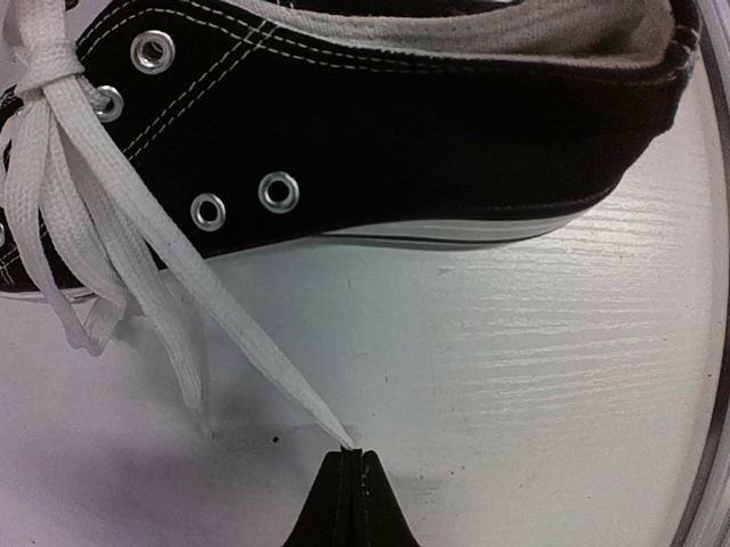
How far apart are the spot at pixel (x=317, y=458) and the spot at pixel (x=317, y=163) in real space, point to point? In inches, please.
3.6in
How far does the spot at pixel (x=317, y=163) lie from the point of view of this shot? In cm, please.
7.6cm
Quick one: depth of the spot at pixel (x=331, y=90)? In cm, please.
7.1cm
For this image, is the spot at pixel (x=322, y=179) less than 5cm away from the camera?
No
